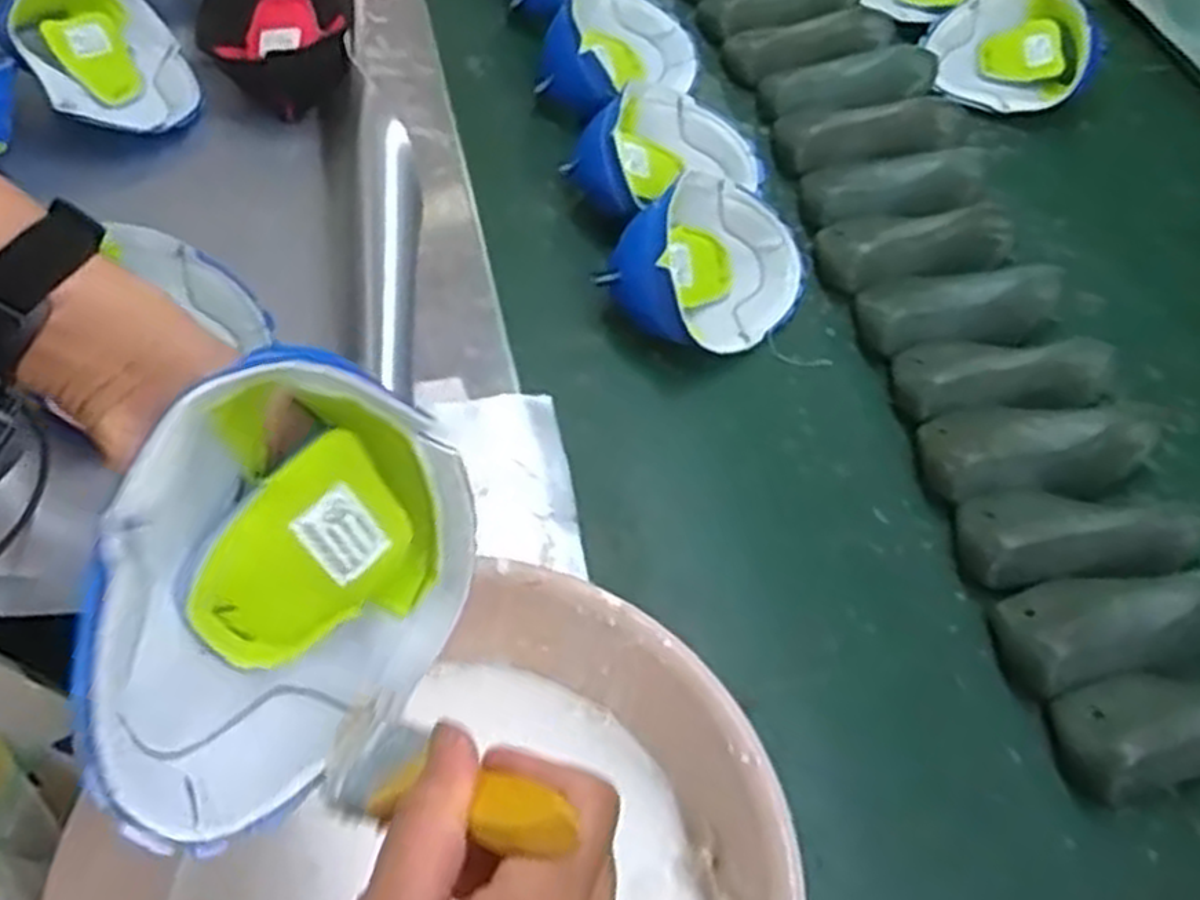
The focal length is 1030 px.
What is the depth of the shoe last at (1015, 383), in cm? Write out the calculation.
Endpoints: (890, 386), (1114, 364)
Physical size ≈ 17.5 cm
Size in the image = √((1114 − 890)² + (386 − 364)²) = 225 px
Distance from the camera = focal length × physical size / size in the image = 1030 × 17.5 / 225 = 80.1 cm
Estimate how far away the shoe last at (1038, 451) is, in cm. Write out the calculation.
Endpoints: (916, 455), (1158, 440)
Physical size ≈ 18.2 cm
Size in the image = √((1158 − 916)² + (455 − 440)²) = 242 px
Distance from the camera = focal length × physical size / size in the image = 1030 × 18.2 / 242 = 77.5 cm
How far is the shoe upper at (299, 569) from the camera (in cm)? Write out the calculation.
Endpoints: (270, 345), (270, 819)
Physical size ≈ 15.9 cm
Size in the image = 819 − 345 = 474 px
Distance from the camera = focal length × physical size / size in the image = 1030 × 15.9 / 474 = 34.6 cm
